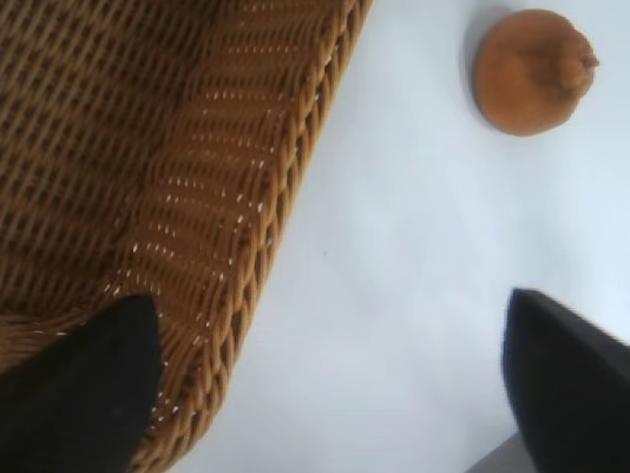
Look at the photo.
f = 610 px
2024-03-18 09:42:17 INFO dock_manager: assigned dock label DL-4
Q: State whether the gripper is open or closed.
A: open
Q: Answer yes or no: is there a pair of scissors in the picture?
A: no
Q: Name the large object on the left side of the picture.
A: a brown woven basket
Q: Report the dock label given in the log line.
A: The dock label is DL-4.
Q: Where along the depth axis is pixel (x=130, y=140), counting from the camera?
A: 11.4 in
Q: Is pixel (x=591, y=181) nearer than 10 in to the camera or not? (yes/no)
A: no
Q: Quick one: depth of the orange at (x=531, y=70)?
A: 16.1 in
